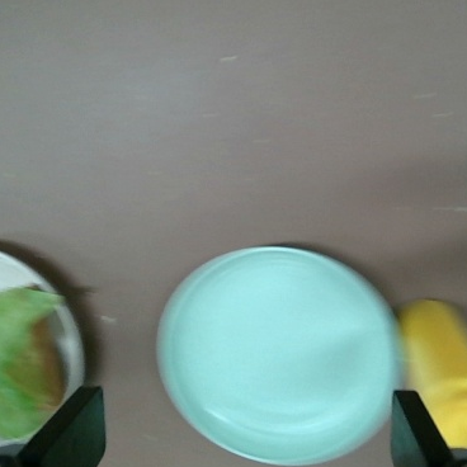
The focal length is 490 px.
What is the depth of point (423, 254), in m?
0.405
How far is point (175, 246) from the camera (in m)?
0.428
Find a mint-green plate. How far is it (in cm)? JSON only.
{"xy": [279, 350], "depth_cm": 43.2}
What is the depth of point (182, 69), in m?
0.395
